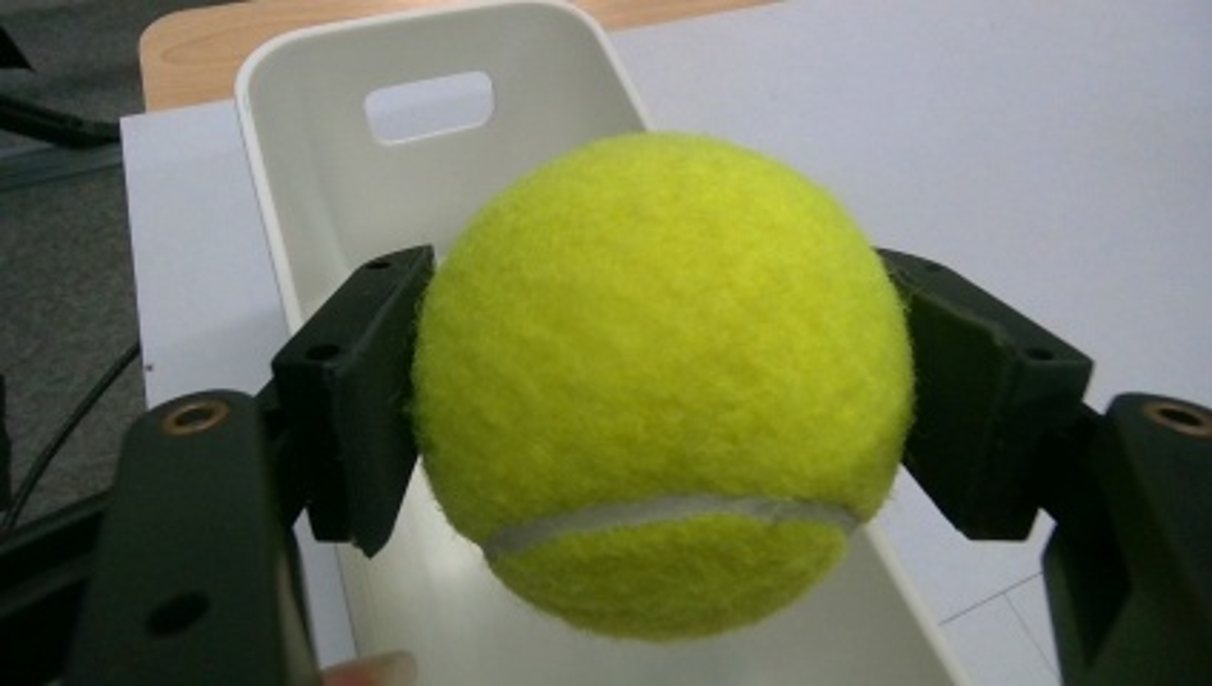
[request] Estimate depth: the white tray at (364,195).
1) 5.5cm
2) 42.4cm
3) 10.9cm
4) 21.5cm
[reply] 4
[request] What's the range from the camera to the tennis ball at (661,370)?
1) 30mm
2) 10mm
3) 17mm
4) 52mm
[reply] 4
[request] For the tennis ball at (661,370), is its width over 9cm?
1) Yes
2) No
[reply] 2
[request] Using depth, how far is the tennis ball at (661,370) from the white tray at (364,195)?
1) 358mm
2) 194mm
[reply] 2
